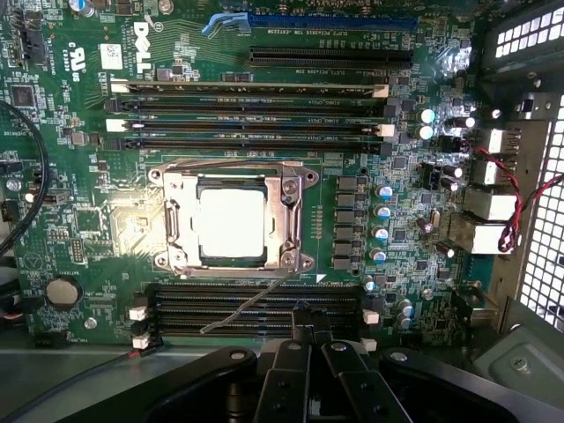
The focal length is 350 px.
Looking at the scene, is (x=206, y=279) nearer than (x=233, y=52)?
No

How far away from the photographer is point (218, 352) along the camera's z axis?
0.103 metres

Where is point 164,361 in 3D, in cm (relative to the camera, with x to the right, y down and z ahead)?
(-7.8, 9.7, 22.8)

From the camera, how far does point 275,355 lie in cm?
10.7

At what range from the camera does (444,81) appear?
0.656 ft

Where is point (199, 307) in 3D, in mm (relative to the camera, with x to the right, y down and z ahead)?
(-55, 61, 231)

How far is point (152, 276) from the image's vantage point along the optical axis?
0.753 ft

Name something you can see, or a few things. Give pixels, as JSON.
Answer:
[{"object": "thin wire lever", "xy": [241, 310]}]

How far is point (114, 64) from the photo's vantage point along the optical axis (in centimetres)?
19.6

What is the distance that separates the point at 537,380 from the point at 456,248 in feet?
0.273

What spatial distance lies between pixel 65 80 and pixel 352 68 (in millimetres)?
165

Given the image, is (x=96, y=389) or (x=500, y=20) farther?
(x=96, y=389)

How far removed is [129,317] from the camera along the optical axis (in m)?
0.216

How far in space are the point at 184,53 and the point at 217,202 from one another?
3.41 inches

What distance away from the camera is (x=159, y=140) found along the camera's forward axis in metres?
0.206

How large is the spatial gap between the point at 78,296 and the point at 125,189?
81 mm

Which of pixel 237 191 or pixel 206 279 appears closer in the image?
pixel 237 191

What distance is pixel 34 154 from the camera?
8.21 inches
